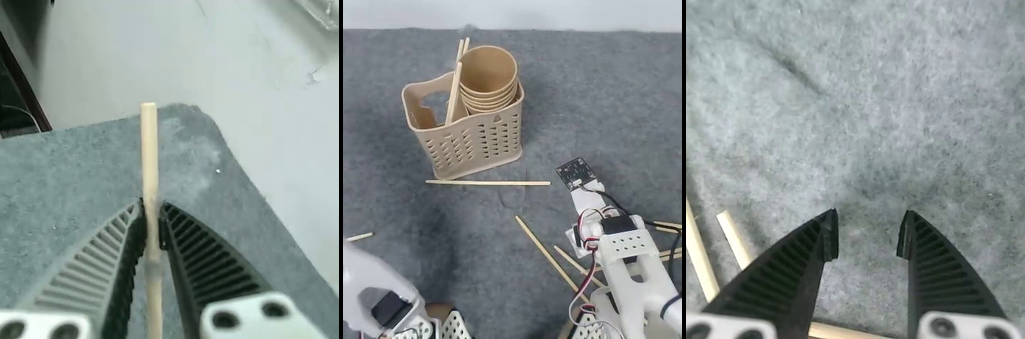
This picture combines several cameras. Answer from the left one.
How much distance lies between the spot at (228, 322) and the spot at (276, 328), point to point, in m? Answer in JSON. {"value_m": 0.011}
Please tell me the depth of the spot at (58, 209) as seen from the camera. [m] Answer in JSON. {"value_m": 0.419}
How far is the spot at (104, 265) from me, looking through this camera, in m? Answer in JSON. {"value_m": 0.094}
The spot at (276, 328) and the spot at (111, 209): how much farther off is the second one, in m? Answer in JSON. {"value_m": 0.379}
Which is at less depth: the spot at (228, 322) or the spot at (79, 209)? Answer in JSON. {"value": "spot at (228, 322)"}
